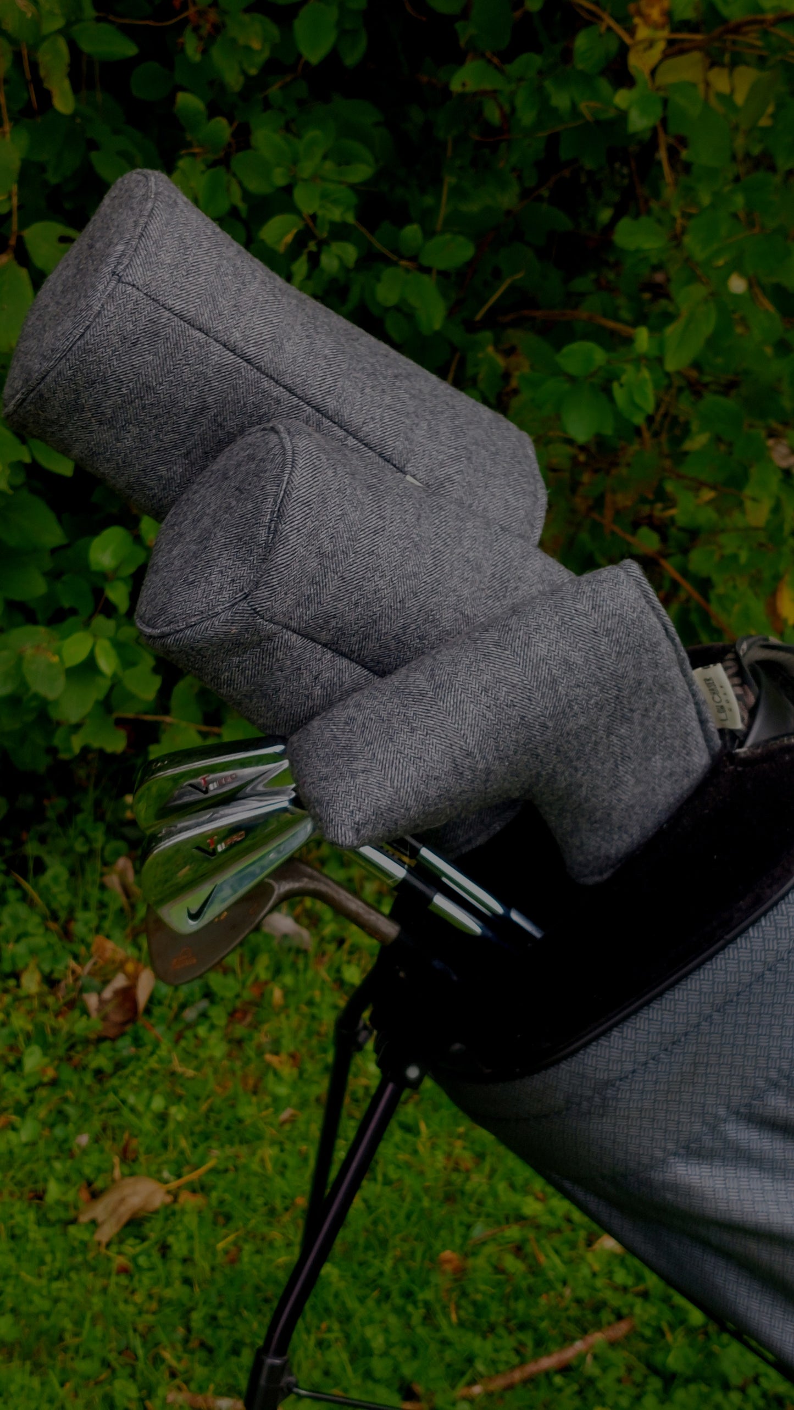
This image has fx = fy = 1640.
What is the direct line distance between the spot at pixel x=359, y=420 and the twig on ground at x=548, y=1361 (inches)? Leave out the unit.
23.4
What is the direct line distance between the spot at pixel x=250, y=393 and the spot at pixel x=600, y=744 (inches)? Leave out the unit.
7.2
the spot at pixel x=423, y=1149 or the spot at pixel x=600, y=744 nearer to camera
spot at pixel x=600, y=744
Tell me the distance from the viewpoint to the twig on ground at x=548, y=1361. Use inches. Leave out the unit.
37.2
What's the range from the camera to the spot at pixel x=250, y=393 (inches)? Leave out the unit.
23.8
